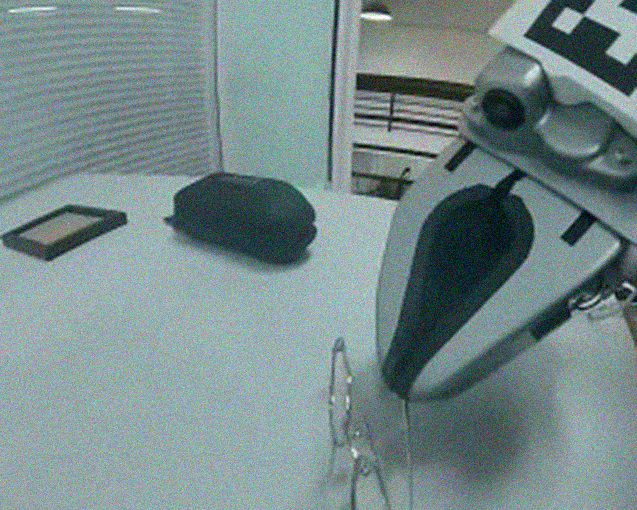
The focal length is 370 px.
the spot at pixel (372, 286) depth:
30.5cm
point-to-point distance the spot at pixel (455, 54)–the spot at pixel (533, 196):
515.5cm
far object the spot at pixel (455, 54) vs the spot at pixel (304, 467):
the spot at pixel (455, 54)
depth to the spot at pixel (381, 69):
458.0cm
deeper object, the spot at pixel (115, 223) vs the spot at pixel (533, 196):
the spot at pixel (115, 223)
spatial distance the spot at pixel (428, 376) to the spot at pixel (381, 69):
508.9cm
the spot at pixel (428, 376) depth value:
13.1cm
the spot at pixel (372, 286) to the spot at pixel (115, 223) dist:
34.2cm
